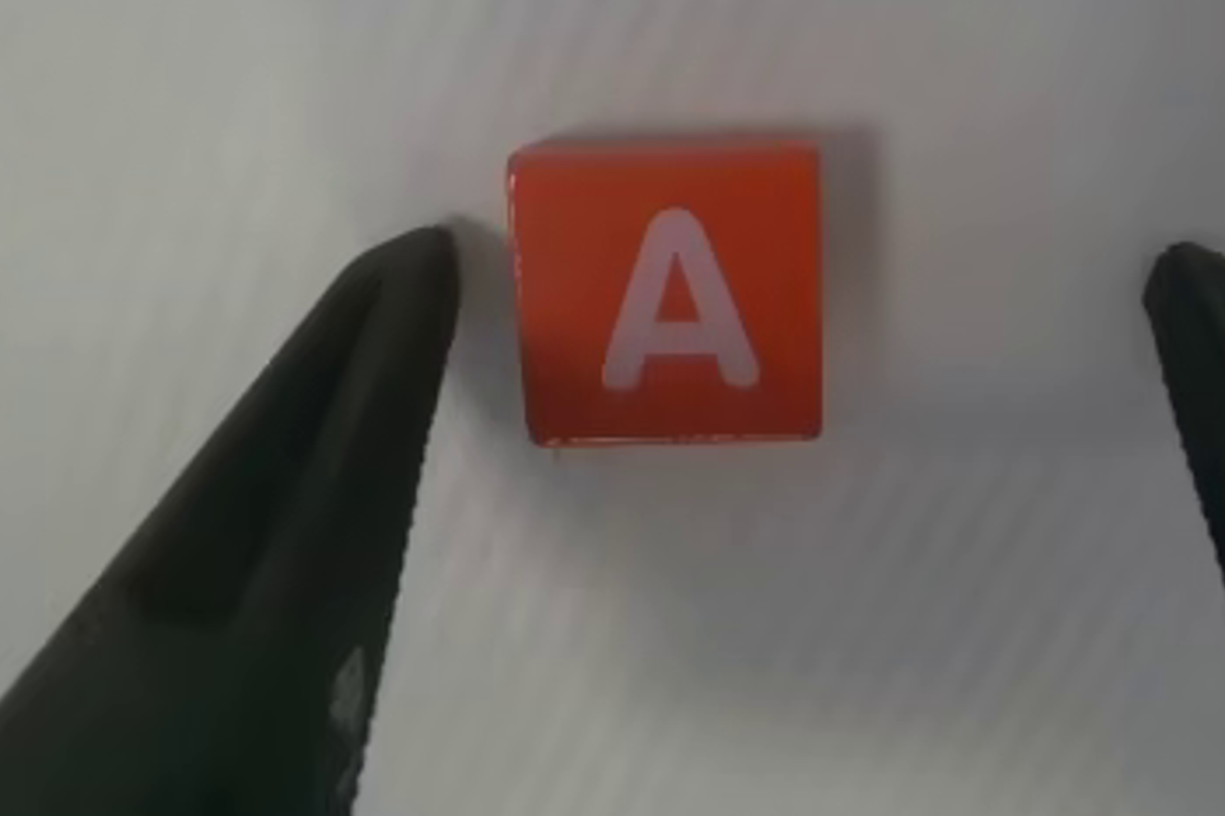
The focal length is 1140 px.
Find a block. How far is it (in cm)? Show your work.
Pixel: (663, 292)
Opposite edges: (518, 294), (819, 288)
Size in the image = √((819 − 518)² + (294 − 288)²) = 301 px
Physical size ≈ 2.9 cm
Distance from the camera = focal length × physical size / size in the image = 1140 × 2.9 / 301 = 11.0 cm
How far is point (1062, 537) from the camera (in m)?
0.133
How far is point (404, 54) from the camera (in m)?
0.119
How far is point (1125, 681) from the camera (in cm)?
13.7
